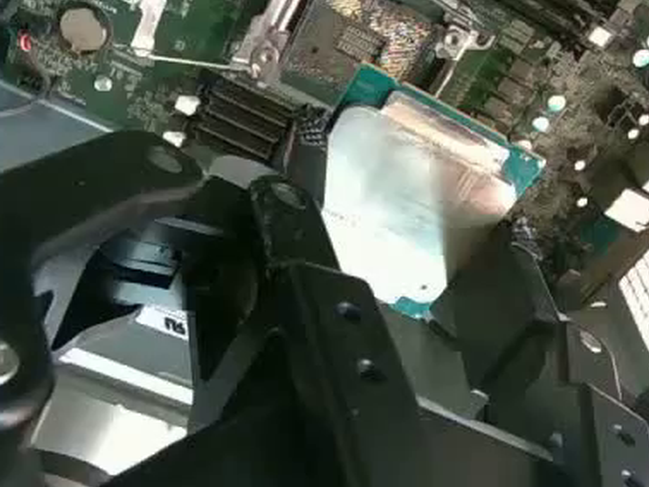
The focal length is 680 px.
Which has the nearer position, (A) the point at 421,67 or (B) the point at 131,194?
(B) the point at 131,194

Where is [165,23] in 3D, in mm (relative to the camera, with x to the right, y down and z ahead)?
(-71, -99, 308)

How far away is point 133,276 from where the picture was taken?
0.10 m

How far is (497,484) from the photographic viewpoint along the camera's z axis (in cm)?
8.1

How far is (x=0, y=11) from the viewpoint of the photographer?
1.072 feet

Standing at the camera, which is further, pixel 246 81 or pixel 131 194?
pixel 246 81

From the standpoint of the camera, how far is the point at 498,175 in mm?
141

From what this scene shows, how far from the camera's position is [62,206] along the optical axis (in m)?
0.09

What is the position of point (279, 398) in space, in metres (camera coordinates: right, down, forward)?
(-0.005, 0.018, 0.079)

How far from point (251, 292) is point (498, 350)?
0.05 meters

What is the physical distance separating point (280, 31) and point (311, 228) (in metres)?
0.22

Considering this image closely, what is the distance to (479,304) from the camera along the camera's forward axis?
5.60 inches

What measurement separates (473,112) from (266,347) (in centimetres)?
25.6

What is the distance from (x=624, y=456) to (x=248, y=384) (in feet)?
0.16

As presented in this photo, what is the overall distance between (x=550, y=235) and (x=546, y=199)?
0.02m

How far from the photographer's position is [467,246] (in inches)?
5.96

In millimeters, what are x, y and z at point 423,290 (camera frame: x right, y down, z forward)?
(23, 11, 160)

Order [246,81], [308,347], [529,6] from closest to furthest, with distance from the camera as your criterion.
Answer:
[308,347]
[529,6]
[246,81]

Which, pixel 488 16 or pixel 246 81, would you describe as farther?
pixel 246 81

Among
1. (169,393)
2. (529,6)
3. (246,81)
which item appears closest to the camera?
(169,393)

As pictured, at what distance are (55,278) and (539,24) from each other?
0.869ft

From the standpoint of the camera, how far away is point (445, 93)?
0.32 meters

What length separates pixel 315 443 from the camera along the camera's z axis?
72mm
